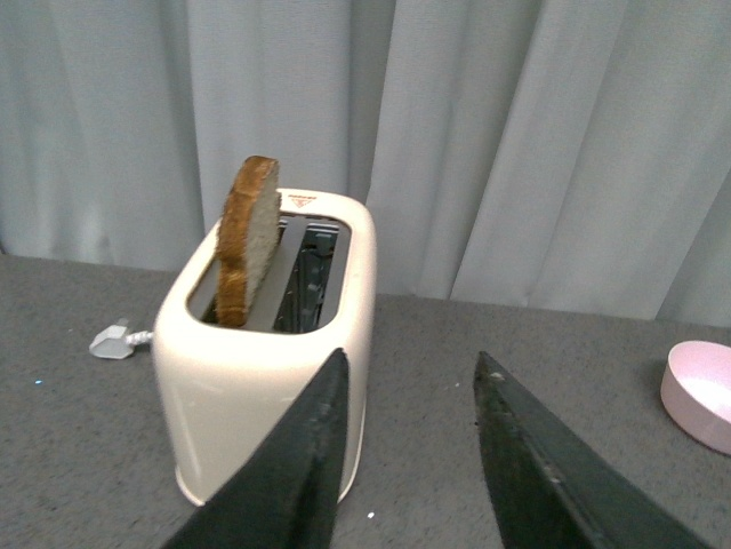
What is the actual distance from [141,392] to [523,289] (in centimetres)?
43.6

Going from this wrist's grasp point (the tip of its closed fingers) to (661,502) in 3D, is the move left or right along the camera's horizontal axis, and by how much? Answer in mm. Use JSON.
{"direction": "right", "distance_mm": 232}

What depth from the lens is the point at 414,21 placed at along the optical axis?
0.398m

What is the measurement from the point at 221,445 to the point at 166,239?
36.5 cm

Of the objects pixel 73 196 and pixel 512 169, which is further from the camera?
pixel 73 196

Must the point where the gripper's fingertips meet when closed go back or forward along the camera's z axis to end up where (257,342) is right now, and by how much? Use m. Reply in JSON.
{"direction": "forward", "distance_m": 0.141}

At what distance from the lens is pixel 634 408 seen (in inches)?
17.70

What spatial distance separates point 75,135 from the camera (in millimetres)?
502

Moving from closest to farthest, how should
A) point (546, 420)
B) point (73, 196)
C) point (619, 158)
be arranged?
1. point (546, 420)
2. point (619, 158)
3. point (73, 196)

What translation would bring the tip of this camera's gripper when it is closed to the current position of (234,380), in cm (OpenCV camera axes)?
(-8.0, 3.4, 14.1)

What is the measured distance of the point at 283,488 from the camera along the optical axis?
0.062 m

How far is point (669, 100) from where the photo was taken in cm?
43.0

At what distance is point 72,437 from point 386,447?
10.25 inches

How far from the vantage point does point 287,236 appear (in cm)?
34.8

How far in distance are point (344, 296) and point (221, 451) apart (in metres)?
0.121

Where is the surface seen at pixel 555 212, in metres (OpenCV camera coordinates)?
(0.209, -0.075, 0.496)

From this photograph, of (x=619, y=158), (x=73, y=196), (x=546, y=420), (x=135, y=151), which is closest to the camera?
(x=546, y=420)

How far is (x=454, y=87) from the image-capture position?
1.457ft

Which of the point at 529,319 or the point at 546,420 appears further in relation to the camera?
the point at 529,319

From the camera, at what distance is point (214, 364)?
0.241m

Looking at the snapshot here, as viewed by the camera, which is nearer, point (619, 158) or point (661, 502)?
point (661, 502)

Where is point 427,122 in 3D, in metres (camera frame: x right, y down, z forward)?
(0.063, -0.158, 0.453)

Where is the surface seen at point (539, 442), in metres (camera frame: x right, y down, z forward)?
(0.027, 0.025, 0.071)

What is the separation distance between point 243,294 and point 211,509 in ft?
0.664

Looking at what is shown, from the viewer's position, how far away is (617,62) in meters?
0.419

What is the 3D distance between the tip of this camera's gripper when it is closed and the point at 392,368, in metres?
0.374

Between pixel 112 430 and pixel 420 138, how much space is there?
15.35 inches
